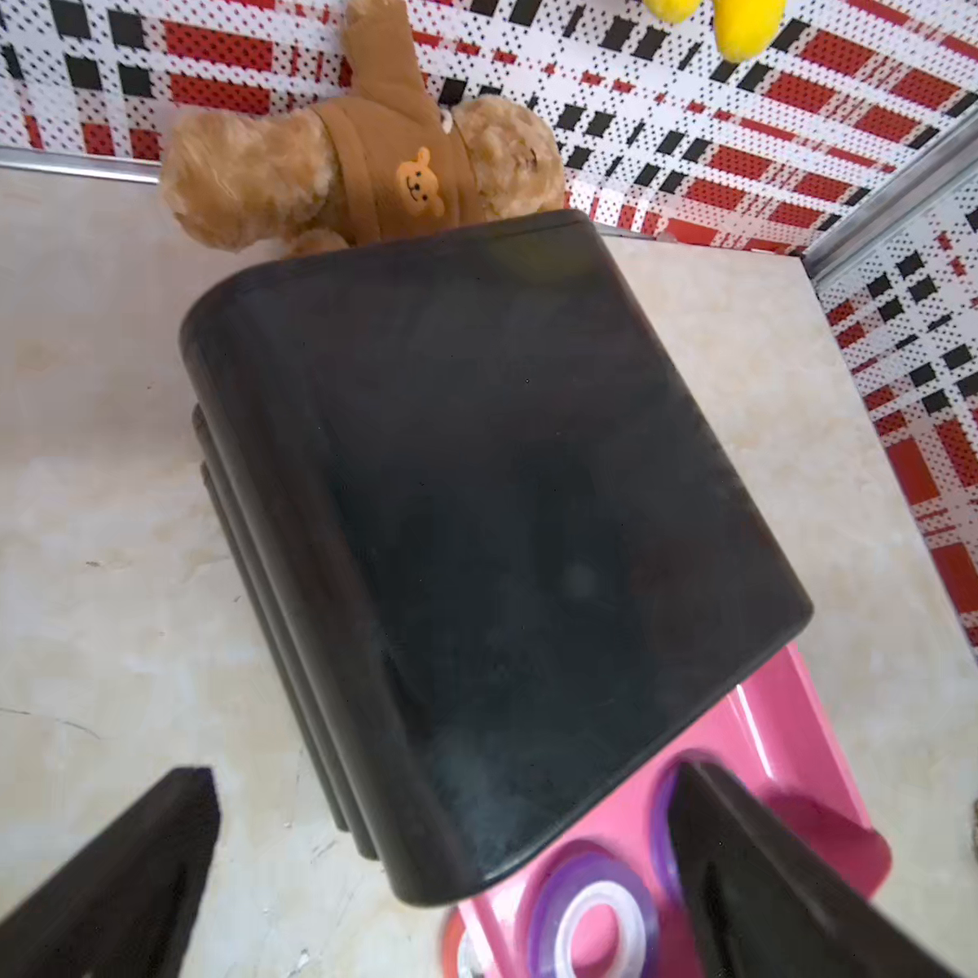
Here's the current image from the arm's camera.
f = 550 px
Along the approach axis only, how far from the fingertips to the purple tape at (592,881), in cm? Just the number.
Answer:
5.5
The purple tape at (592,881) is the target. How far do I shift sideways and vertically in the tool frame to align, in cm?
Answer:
5.7 right and 12.4 down
